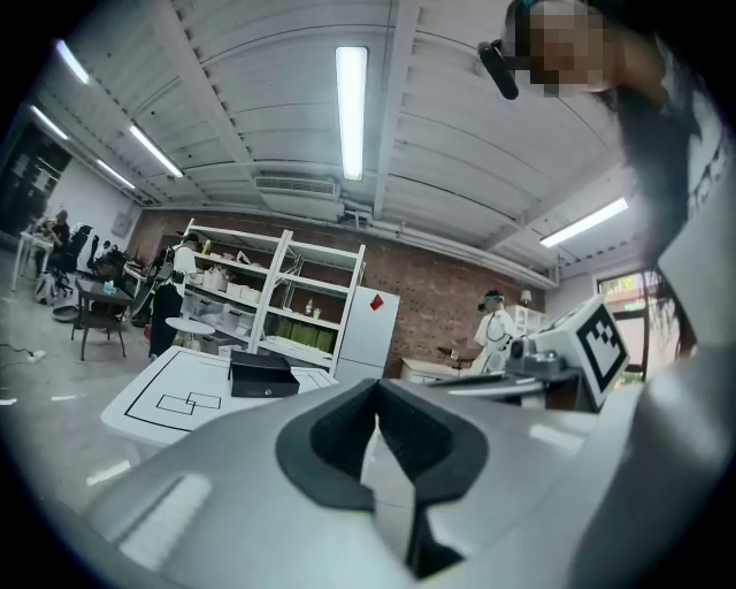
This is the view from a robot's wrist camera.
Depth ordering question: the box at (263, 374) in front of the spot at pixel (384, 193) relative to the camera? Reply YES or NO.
YES

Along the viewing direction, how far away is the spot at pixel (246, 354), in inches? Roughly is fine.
The depth is 25 inches.

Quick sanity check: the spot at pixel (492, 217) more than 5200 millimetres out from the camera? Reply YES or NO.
NO

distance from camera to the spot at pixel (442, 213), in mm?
2352 millimetres, roughly.

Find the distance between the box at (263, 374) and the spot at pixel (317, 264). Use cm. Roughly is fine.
Straight line: 222 centimetres.

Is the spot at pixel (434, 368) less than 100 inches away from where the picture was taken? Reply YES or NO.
YES

